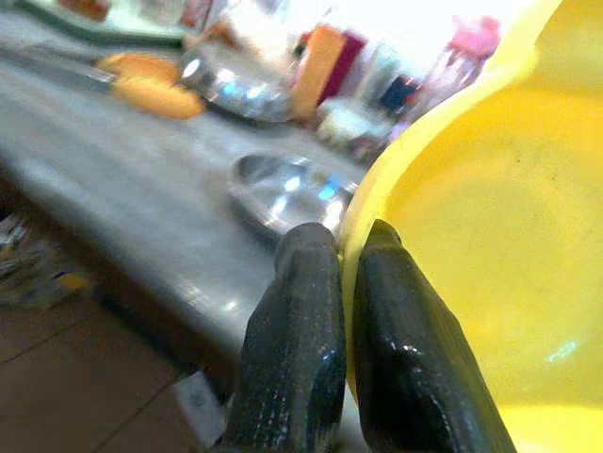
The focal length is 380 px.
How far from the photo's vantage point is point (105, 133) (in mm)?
315

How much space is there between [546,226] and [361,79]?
2.414ft

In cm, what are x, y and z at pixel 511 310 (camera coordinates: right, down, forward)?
(7.7, 3.3, 14.0)

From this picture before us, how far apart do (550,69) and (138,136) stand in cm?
31.6

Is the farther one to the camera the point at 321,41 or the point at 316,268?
the point at 321,41

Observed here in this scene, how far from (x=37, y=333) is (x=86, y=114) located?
80.3cm

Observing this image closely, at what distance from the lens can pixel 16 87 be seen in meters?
0.31

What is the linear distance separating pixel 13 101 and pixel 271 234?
0.23 meters

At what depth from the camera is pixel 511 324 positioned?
141 mm

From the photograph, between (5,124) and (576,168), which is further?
(5,124)

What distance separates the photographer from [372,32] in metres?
0.81

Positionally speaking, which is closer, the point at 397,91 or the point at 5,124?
the point at 5,124

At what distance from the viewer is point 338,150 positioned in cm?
57.8

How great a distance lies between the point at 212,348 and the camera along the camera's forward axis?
0.21 metres

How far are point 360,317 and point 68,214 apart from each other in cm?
21.9

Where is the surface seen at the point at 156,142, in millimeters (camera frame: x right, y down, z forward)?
(-131, -71, 341)

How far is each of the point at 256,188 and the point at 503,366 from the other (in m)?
0.23

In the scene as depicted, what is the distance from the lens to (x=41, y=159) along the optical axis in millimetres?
251

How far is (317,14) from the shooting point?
84.0cm

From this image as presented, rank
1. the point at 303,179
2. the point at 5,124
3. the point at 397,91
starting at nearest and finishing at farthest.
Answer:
the point at 5,124, the point at 303,179, the point at 397,91

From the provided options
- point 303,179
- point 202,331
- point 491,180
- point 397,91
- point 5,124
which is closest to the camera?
point 491,180

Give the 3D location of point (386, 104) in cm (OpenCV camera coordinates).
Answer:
(16.9, -23.3, 76.2)

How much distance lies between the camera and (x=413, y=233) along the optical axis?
12.1 cm
